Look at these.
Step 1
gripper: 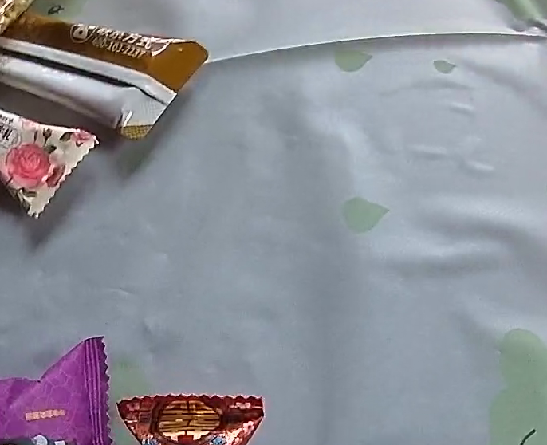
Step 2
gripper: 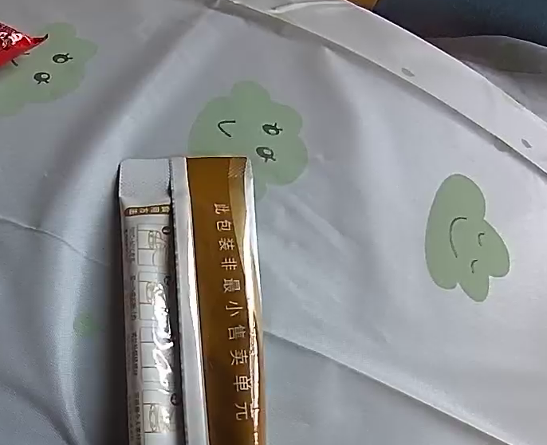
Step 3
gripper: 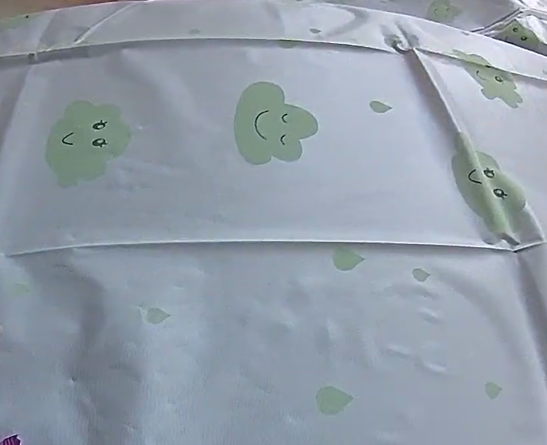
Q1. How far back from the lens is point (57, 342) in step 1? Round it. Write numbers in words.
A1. thirteen centimetres

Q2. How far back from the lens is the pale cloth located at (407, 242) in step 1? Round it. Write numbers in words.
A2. fourteen centimetres

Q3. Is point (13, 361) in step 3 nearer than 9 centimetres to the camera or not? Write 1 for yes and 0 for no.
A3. 0

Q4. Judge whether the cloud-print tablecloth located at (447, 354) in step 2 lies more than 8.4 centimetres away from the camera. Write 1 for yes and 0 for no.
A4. 1

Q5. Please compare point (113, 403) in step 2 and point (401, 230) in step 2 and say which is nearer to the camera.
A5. point (113, 403) in step 2

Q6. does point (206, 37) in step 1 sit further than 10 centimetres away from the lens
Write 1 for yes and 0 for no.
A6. 1

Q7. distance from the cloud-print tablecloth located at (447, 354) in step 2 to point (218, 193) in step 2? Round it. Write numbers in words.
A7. nine centimetres

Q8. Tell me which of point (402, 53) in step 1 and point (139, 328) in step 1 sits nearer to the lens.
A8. point (139, 328) in step 1

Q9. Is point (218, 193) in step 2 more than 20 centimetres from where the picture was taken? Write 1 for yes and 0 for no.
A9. 0

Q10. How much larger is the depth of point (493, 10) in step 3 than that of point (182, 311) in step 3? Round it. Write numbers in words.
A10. thirty-two centimetres

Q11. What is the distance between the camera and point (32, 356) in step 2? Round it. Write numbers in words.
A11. eleven centimetres

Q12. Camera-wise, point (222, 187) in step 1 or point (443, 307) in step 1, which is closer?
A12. point (443, 307) in step 1

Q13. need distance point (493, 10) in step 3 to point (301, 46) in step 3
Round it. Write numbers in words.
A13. thirty-four centimetres

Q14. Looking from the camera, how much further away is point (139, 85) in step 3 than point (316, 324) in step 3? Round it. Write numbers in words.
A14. nine centimetres

